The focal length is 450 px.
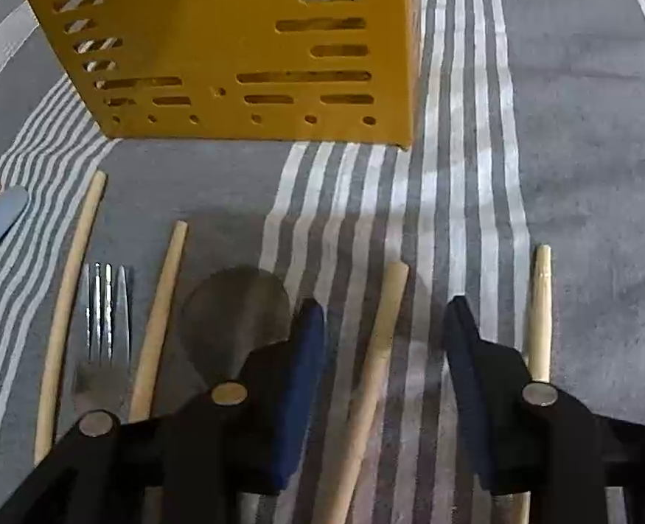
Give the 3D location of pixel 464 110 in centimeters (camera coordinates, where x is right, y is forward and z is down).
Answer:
(5.6, 16.6, -5.9)

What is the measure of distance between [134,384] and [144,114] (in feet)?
0.37

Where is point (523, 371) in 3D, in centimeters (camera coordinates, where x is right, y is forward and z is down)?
(4.0, 8.5, 2.4)

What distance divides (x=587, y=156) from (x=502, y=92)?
4.7cm

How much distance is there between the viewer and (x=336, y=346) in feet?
0.43

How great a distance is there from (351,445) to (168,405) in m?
0.06

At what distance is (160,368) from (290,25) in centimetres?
11.6

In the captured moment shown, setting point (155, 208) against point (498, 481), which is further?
point (155, 208)

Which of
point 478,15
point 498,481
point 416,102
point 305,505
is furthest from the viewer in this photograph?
point 478,15

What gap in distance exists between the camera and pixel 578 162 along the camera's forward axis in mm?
144

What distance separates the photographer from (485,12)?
19.9 centimetres

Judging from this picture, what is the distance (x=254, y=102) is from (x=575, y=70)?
14.2 cm

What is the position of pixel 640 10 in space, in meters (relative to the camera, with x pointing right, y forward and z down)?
(0.183, 0.185, -0.141)

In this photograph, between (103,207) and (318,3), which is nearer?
(318,3)

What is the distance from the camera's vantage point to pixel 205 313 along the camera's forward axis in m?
0.14

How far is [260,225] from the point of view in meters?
0.16

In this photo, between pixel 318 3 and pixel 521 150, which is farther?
pixel 521 150

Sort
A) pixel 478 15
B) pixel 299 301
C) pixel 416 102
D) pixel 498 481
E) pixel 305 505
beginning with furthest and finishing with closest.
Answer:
pixel 478 15, pixel 416 102, pixel 299 301, pixel 305 505, pixel 498 481

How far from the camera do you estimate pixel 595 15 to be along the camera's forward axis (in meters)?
0.19

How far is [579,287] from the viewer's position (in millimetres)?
123

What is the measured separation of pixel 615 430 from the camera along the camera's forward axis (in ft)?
0.22

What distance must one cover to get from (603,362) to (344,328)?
7.7cm

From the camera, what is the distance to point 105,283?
15.5 cm
